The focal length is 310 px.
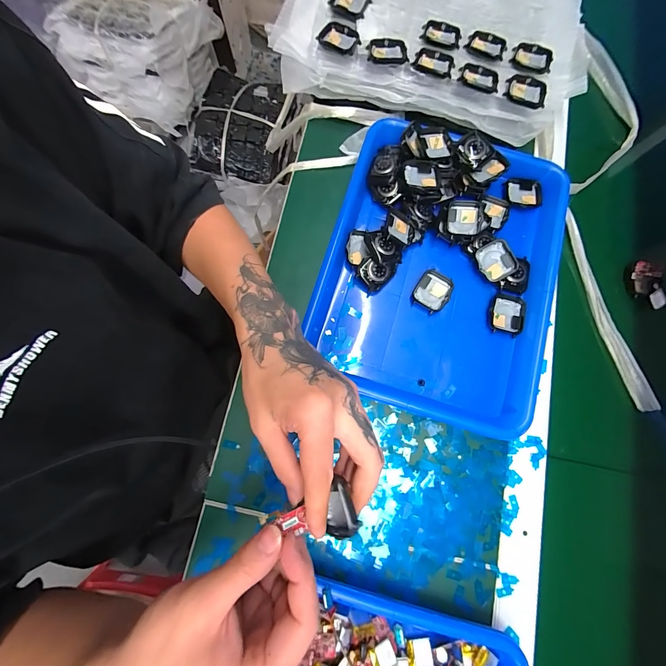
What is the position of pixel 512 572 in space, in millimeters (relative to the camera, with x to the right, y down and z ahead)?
(177, 236, 306)

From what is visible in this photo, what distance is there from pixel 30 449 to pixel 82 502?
9.0 centimetres

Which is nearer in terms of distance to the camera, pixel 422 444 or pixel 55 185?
pixel 55 185

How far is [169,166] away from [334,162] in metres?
0.194

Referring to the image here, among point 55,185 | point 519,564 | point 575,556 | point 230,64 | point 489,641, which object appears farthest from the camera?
point 230,64

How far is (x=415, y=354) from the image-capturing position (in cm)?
35.0

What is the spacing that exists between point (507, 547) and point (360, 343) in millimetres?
250

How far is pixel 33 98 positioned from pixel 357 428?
0.917 feet

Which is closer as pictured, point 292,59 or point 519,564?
point 519,564

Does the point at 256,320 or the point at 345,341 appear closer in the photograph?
the point at 256,320

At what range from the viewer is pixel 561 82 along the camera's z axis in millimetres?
366

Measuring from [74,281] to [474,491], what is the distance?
1.301 ft

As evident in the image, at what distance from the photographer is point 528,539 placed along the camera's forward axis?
31.3 centimetres

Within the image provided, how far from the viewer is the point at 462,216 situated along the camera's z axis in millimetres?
359

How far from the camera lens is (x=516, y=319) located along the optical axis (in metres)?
0.353

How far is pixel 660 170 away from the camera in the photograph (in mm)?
1041

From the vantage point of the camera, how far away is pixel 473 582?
305mm

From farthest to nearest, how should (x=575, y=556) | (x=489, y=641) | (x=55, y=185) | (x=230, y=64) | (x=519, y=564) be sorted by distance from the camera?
(x=230, y=64), (x=575, y=556), (x=519, y=564), (x=489, y=641), (x=55, y=185)

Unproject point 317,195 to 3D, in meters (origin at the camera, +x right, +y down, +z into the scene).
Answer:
(-0.021, -0.178, 0.406)

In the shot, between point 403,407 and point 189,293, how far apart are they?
0.882 ft

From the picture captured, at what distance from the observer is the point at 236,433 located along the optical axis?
330 mm

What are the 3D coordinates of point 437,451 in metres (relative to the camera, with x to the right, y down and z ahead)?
(0.110, 0.126, 0.329)

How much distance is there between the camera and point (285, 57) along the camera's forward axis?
1.226 ft
